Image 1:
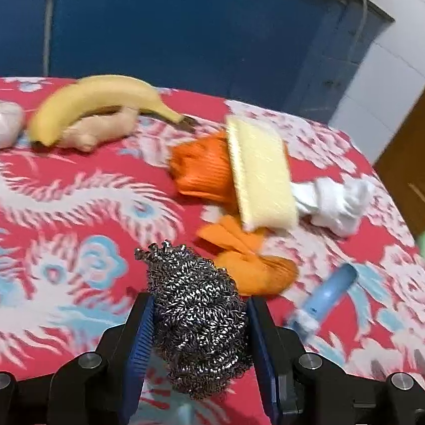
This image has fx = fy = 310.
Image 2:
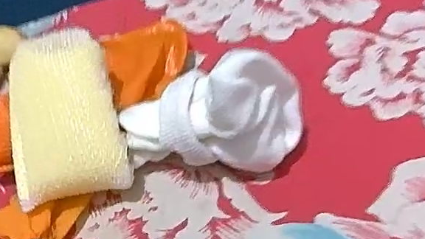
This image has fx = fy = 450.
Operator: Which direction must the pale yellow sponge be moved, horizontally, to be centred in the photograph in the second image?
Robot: right
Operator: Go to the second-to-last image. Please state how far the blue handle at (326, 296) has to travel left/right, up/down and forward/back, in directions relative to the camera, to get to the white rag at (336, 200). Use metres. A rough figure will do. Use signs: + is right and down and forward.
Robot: (0.02, -0.07, 0.03)
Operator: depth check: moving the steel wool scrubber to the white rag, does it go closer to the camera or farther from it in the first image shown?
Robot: farther
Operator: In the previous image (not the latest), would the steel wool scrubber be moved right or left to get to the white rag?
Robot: right
